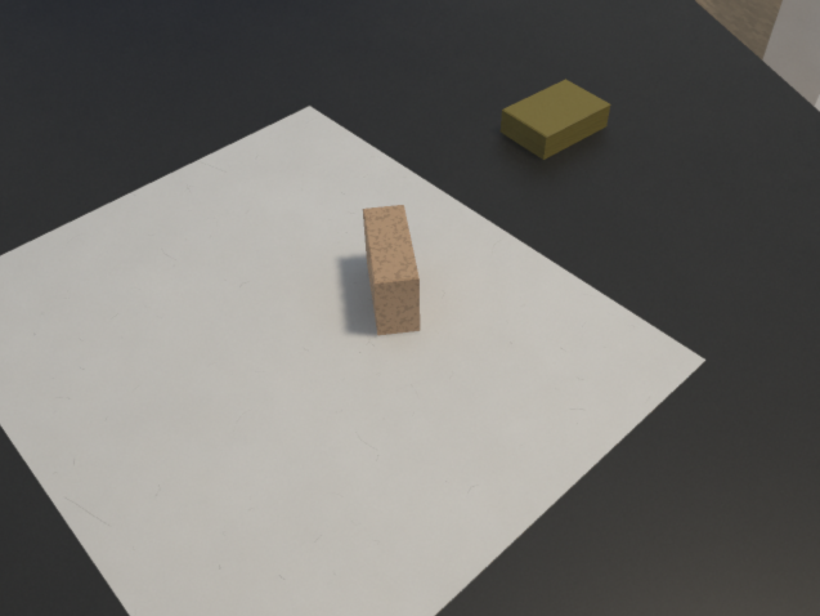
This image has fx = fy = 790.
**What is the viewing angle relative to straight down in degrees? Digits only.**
44

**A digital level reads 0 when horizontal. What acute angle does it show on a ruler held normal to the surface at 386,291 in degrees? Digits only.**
0

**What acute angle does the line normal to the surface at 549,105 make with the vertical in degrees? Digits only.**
0

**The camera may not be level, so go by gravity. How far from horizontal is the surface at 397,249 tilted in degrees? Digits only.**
0

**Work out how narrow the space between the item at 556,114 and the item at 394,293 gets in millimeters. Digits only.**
133

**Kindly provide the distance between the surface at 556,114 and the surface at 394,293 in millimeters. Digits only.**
212

